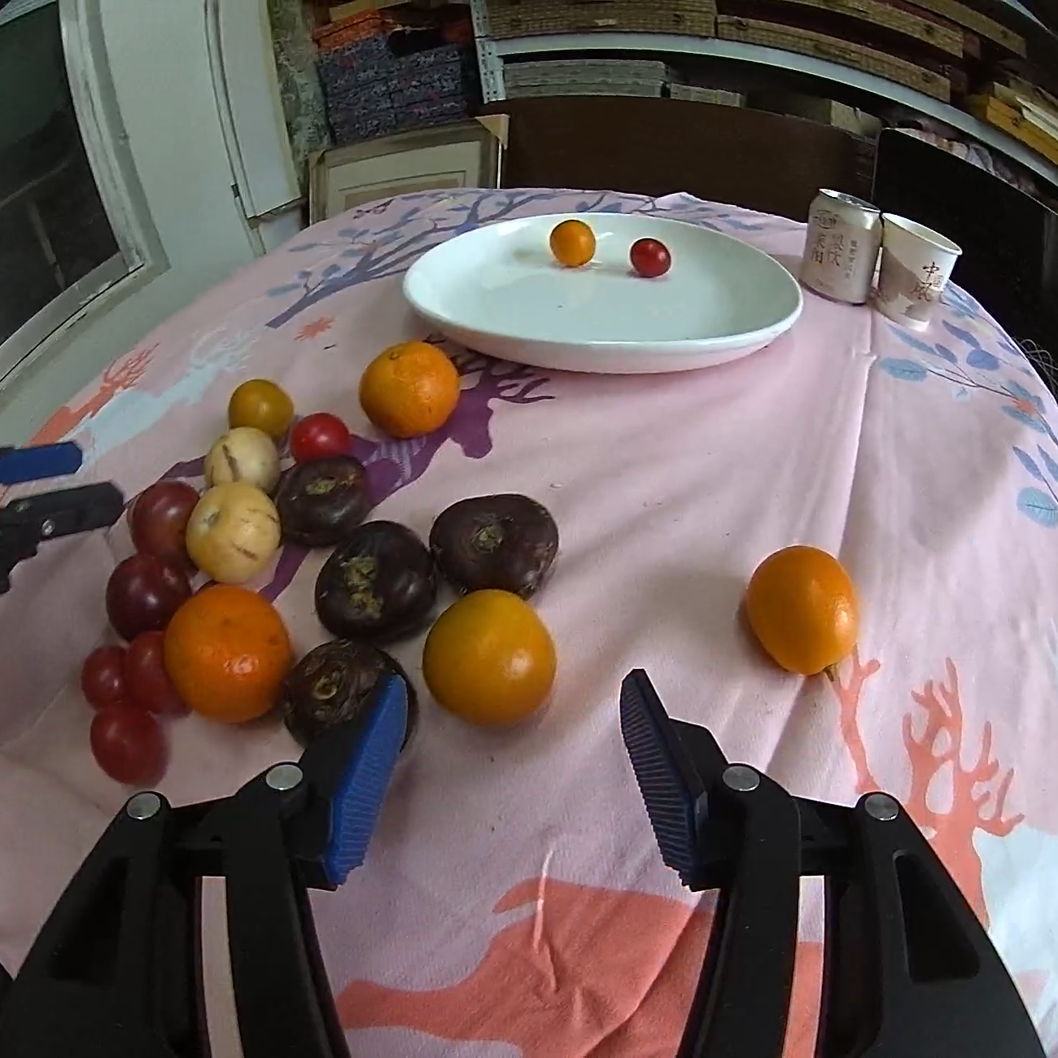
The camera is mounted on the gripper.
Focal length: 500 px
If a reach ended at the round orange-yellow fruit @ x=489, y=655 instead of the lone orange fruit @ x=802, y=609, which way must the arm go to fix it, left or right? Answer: Right.
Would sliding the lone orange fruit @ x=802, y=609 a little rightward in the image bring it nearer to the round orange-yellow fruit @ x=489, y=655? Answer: No.
